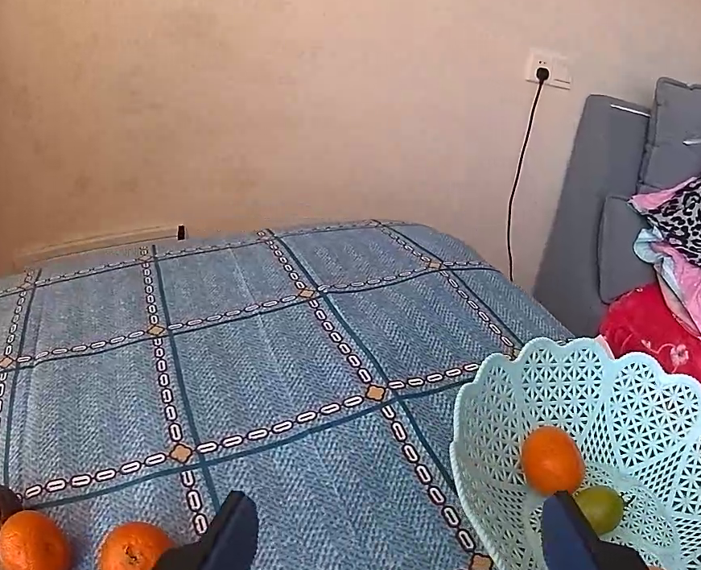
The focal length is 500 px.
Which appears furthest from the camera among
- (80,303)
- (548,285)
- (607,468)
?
(548,285)

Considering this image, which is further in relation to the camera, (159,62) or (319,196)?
(319,196)

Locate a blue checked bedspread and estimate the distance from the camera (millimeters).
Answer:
[241, 410], 298 millimeters

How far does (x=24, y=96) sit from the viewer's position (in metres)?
0.82

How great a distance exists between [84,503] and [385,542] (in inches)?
6.60

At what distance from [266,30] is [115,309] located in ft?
2.69

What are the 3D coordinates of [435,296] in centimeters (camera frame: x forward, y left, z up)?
(41.2, -7.1, -0.9)

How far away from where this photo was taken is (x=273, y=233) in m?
0.53

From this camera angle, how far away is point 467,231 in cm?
144.3

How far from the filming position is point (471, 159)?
132.2 cm

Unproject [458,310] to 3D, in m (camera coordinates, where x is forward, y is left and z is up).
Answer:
(0.402, -0.089, -0.020)

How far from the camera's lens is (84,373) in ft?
1.02

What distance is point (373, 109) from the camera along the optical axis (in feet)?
3.79

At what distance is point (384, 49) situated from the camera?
1084 millimetres

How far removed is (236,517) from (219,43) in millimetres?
1057

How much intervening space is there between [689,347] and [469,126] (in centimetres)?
84.1

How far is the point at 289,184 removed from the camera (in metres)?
1.17

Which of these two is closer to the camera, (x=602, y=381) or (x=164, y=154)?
(x=602, y=381)
